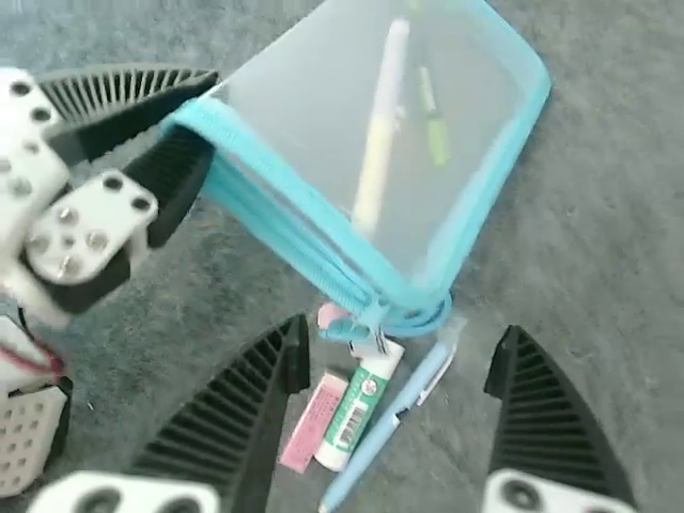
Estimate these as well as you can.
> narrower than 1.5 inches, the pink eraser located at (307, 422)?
Yes.
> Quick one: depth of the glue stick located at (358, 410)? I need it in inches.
About 11.0 inches.
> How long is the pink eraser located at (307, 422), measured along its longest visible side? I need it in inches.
around 2.3 inches
